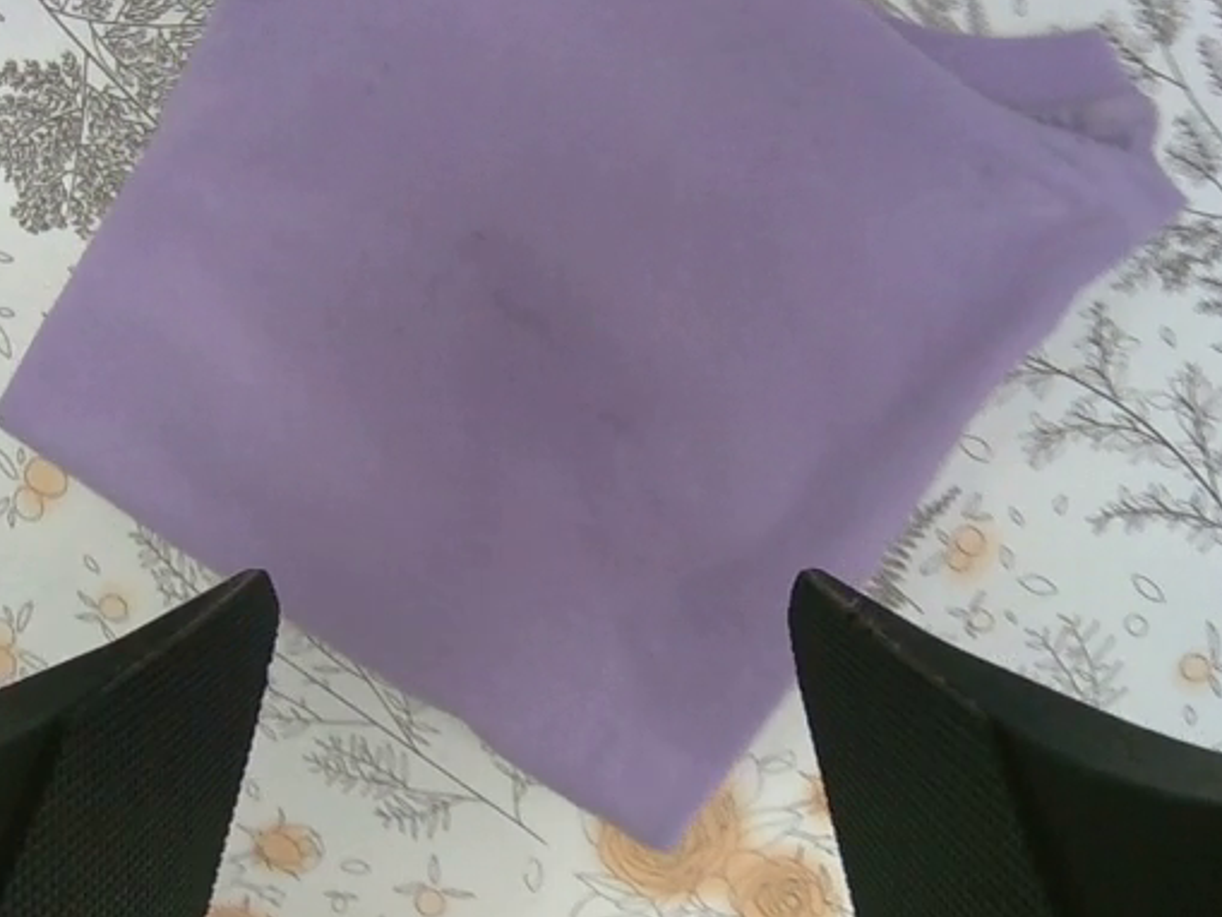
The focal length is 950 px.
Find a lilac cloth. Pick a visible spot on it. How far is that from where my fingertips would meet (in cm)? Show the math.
Where the fingertips would meet: pixel (529, 593), depth: about 14.9 cm
Lilac cloth: pixel (555, 282), depth: about 26.2 cm
Ahead = object depth - fingertip depth = 26.2 - 14.9 = 11.3 cm
Right of the fingertips: about 0.6 cm
Down from the fingertips: about -7.2 cm
Total distance = sqrt(ahead^2 + right^2 + down^2) = sqrt(11.3^2 + 0.6^2 + (-7.2)^2) = 13.4 cm
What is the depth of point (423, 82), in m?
0.26
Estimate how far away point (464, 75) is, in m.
0.25
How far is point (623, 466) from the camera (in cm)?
26.9
